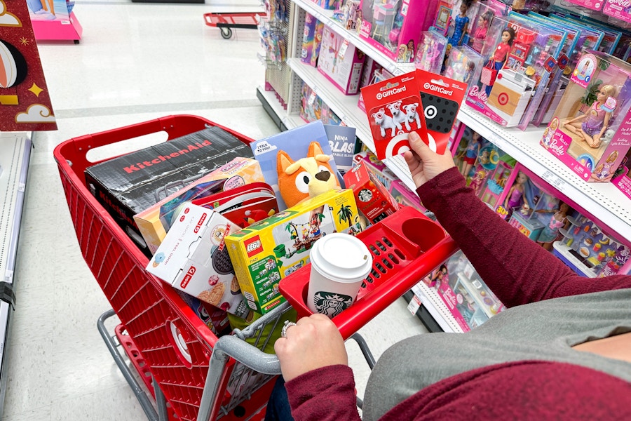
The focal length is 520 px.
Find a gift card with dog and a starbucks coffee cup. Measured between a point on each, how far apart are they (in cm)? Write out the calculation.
Gift card with dog: pixel (394, 114), depth ≈ 90.8 cm
Starbucks coffee cup: pixel (336, 273), depth ≈ 71.0 cm
Difference across the image ≈ 27.8 cm
Depth difference = 90.8 − 71.0 = 19.8 cm
Straight-line distance = √(difference across the image² + depth difference²) = √(27.8² + 19.8²) = 34.1 cm
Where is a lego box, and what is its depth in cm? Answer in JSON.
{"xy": [287, 244], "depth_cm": 87.4}
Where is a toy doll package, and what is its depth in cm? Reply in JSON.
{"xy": [515, 69], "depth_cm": 130.6}
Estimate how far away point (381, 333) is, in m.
1.730
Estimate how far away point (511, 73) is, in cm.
131.5
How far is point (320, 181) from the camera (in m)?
0.996
